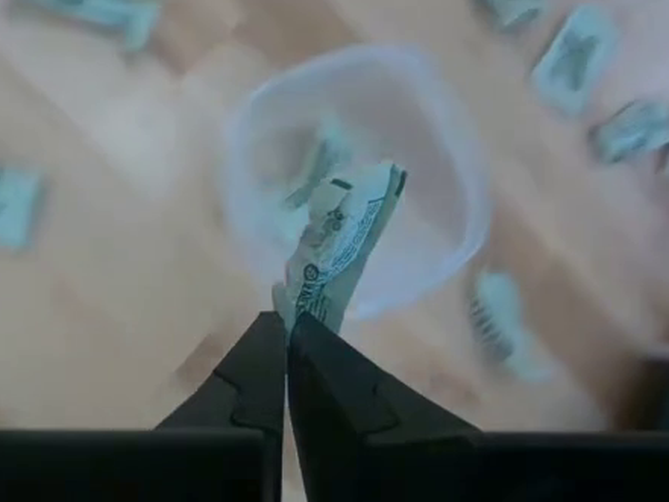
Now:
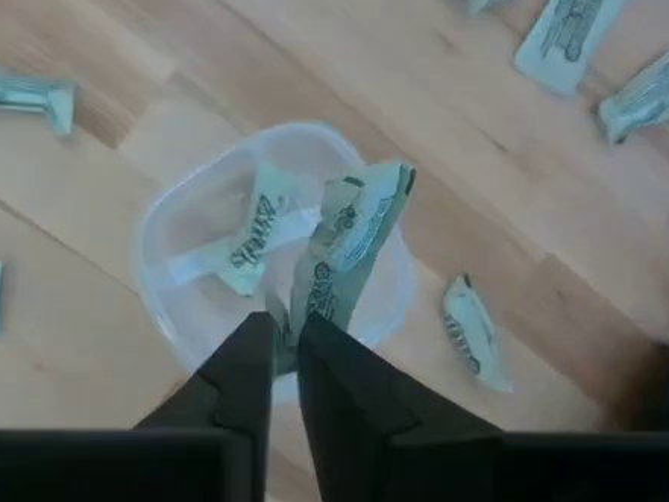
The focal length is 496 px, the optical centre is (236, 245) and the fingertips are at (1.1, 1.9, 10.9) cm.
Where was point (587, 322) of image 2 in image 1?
[592, 325]
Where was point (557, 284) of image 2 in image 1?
[567, 283]
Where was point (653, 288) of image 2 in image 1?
[642, 304]
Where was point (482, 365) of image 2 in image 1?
[512, 349]
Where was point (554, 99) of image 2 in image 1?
[559, 117]
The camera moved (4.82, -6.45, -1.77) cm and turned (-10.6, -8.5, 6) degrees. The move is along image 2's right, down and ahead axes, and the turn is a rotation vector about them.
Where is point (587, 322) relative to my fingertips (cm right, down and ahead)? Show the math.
Match in image 1: (592, 325)
Lens distortion: small
Without the rotation = (592, 325) rotated by (10.6, 8.5, -6) degrees = (717, 191)
Disparity in y = 191 − 322 = -131 px
Pixels from centre = 191 − 245 = -54 px
Depth = (focal length × move down − pixels from centre × move ahead) / disparity = (496 × (-6.45) − (-54) × (-1.77)) / (-131) = (-3199.2 − 95.58) / (-131) = -3294.78 / (-131) = 25.2 cm
Right of the camera ≈ 18.1 cm
Down from the camera ≈ 4.0 cm
From the fingertips = (right, down, depth) − fingertips = (18.1, 4.0, 25.2) − (1.1, 1.9, 10.9) = (17.0, 2.1, 14.3) cm
Would the fingertips close on that exact spot? no
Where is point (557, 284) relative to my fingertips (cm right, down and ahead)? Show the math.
Match in image 1: (567, 283)
Lens distortion: small
Without the rotation = (567, 283) rotated by (10.6, 8.5, -6) degrees = (688, 146)
Disparity in y = 146 − 284 = -138 px
Pixels from centre = 146 − 245 = -99 px
Depth = (focal length × move down − pixels from centre × move ahead) / disparity = (496 × (-6.45) − (-99) × (-1.77)) / (-138) = (-3199.2 − 175.23) / (-138) = -3374.43 / (-138) = 24.5 cm
Right of the camera = (x − centre x) × depth / focal length = (557 − 236) × 24.5 / 496 = 15.9 cm
Down from the camera = (y − centre y) × depth / focal length = (284 − 245) × 24.5 / 496 = 1.9 cm
From the fingertips = (right, down, depth) − fingertips = (15.9, 1.9, 24.5) − (1.1, 1.9, 10.9) = (14.8, 0.0, 13.6) cm
Would the fingertips close on that exact spot? no
